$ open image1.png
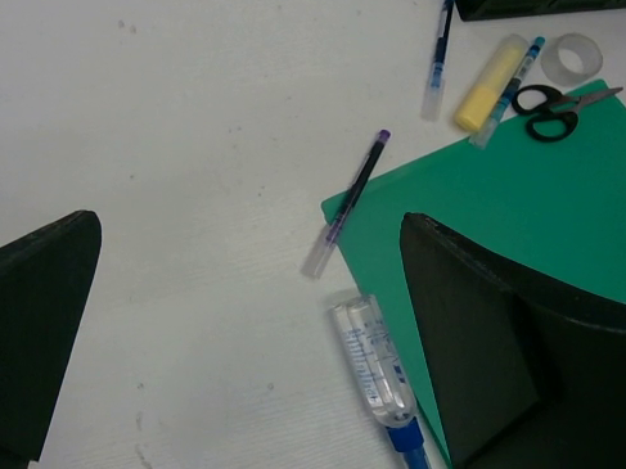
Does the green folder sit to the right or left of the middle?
right
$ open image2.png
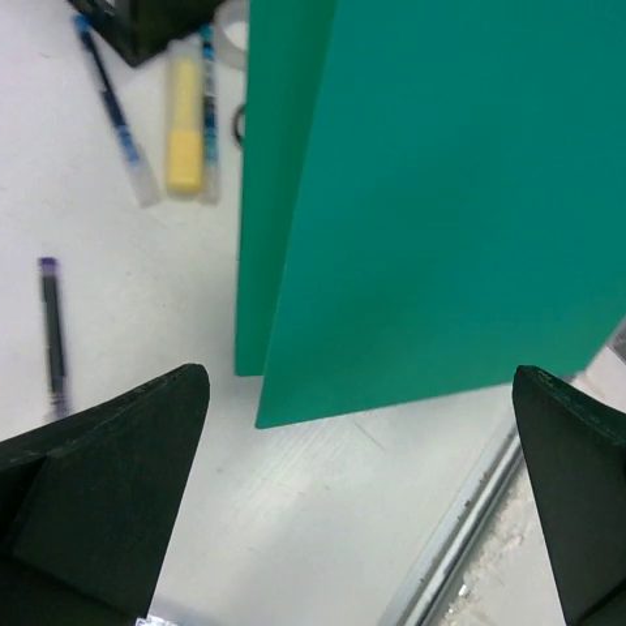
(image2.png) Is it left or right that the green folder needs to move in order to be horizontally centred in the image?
left
